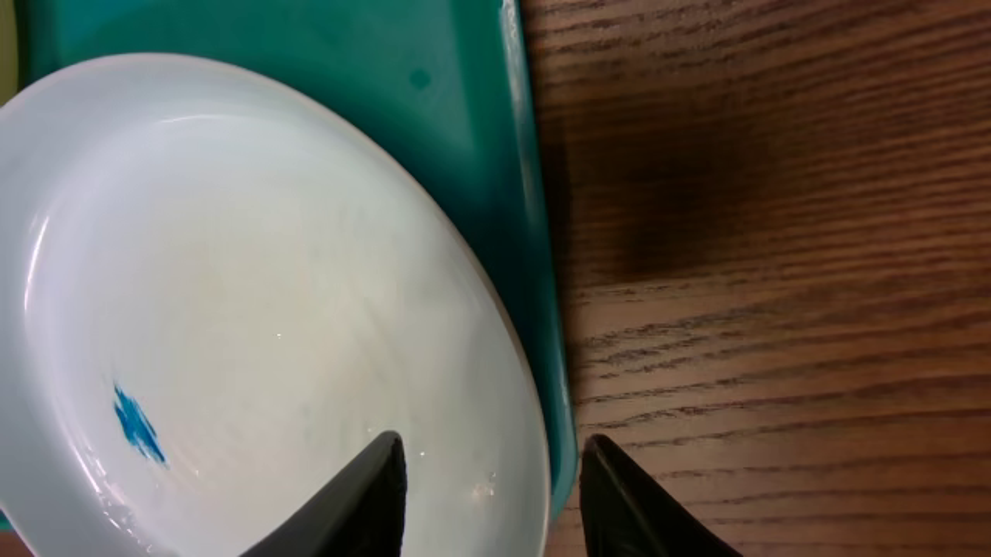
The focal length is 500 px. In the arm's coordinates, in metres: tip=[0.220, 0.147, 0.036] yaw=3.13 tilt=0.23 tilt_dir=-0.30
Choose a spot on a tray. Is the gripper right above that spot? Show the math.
Tray: at (411, 64)
Spot straight below the gripper: (516, 381)
Offset right in the picture ≈ -0.029 m
Offset up in the picture ≈ 0.071 m
Picture right, in the arm's axes = (cos(yaw), sin(yaw)) = (cos(3.13), sin(3.13)) = (-1.000, 0.012)
Picture up, in the arm's axes = (-sin(yaw), cos(yaw)) = (-0.012, -1.000)
Move = offset right × picture right + offset up × picture up = -0.029 × (-1.000, 0.012) + 0.071 × (-0.012, -1.000) = (0.028, -0.071) m
Goal = tip + move = (0.220, 0.147) + (0.028, -0.071) = (0.248, 0.076) m
Distance to move = √(0.028² + (-0.071)²) = 0.076 m
Lined up (within 0.02 m)? 0.076 ≥ 0.02, so no
